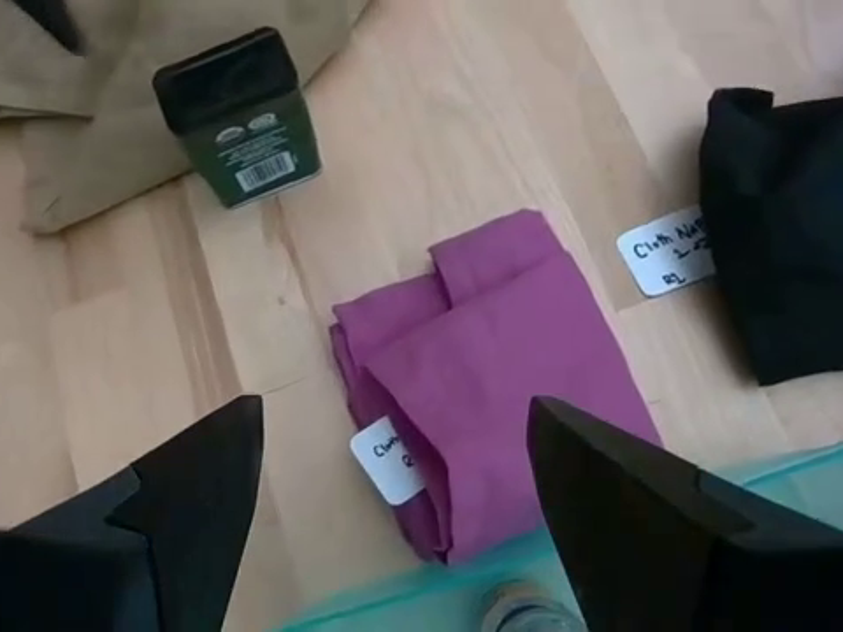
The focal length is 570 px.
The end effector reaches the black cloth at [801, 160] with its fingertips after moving 18 cm to the right, 4 cm up and 15 cm forward.
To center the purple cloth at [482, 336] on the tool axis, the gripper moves 5 cm to the right and 4 cm down.
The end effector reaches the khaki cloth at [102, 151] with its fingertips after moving 14 cm to the left, 3 cm up and 21 cm forward.
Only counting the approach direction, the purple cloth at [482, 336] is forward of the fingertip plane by 13 cm.
